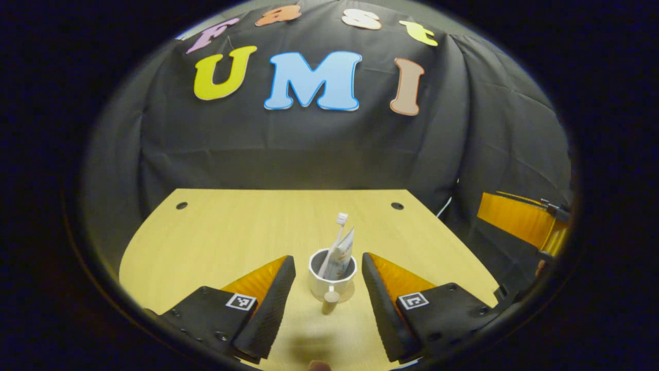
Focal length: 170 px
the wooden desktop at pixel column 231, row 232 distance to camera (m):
0.41
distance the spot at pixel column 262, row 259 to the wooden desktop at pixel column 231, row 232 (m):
0.15
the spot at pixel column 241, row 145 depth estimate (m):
0.56
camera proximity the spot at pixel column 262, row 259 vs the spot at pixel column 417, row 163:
spot at pixel column 262, row 259
